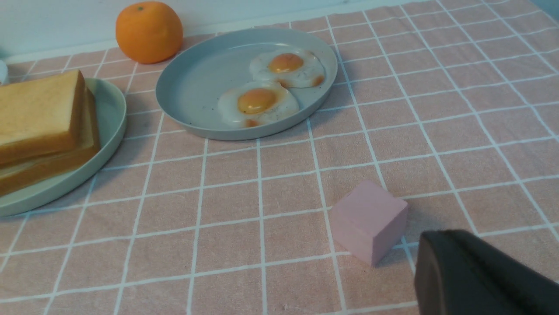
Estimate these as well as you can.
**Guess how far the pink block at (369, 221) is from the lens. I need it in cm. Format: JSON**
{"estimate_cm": 23.8}

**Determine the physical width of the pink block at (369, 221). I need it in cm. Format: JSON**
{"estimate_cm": 4.7}

